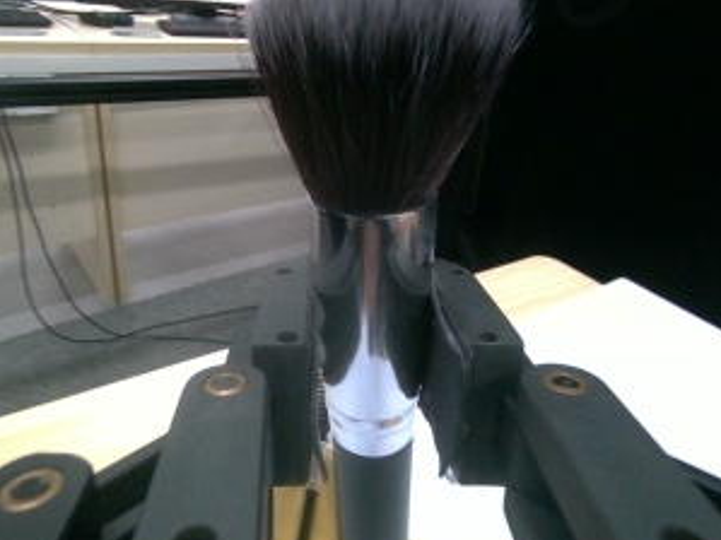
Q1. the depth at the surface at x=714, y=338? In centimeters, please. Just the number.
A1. 55.4

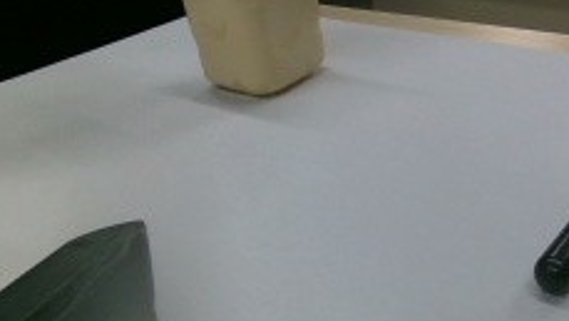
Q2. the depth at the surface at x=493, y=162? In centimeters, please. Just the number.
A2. 29.3

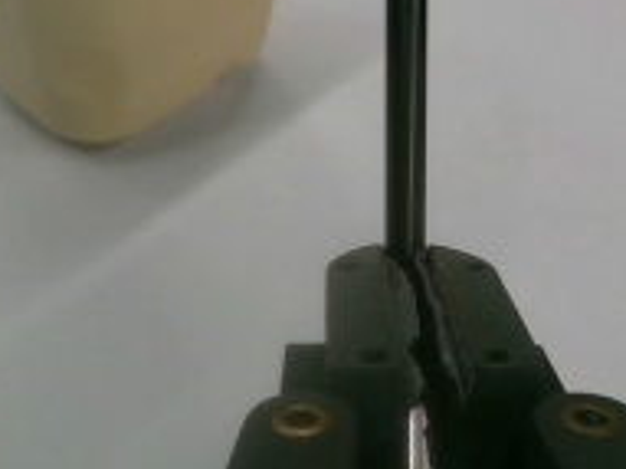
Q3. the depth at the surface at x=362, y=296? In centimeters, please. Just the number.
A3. 9.4

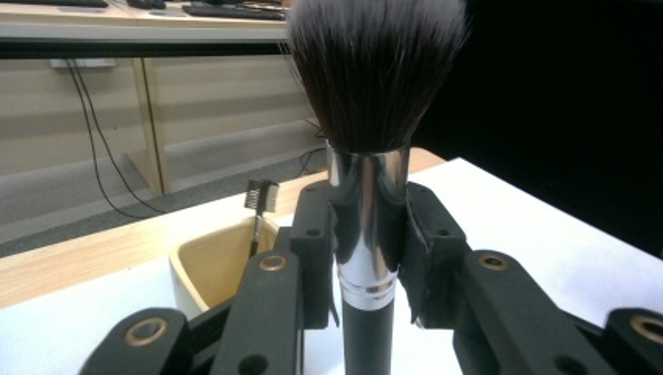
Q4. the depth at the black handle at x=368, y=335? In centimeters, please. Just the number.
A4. 10.4

